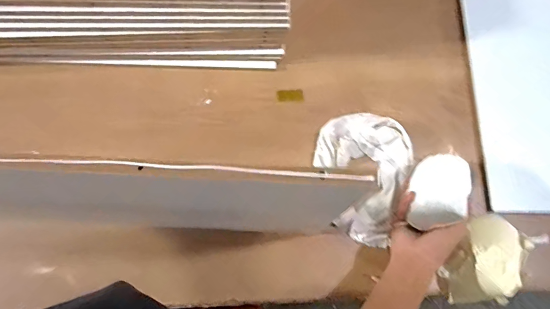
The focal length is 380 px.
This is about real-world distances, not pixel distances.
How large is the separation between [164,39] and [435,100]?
491 millimetres

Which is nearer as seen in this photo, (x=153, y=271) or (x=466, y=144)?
(x=153, y=271)

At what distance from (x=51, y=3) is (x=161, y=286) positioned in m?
0.464

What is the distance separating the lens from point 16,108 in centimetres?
71.4

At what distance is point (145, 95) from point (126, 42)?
9.4 centimetres

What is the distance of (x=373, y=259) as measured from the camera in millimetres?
604

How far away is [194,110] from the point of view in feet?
2.229

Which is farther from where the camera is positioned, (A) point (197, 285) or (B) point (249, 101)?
(B) point (249, 101)

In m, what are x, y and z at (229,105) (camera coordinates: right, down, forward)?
(-0.084, -0.090, 0.690)

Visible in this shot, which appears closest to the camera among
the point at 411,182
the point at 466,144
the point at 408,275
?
the point at 408,275

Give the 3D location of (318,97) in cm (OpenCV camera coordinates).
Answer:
(8.0, -10.4, 69.0)

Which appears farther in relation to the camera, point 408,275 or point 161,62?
point 161,62

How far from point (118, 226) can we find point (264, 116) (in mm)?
309

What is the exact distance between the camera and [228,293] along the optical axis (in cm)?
58.8

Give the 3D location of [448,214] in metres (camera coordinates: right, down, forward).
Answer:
(0.233, 0.081, 0.504)

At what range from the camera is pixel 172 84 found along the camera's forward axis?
2.211ft

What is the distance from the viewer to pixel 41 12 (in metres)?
0.587

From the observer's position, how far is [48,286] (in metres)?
0.587

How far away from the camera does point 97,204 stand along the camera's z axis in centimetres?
59.5

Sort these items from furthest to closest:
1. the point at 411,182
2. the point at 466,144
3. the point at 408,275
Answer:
the point at 466,144 → the point at 411,182 → the point at 408,275

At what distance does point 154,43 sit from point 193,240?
34.4cm

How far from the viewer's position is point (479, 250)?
53.2 centimetres

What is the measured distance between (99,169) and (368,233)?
1.496ft
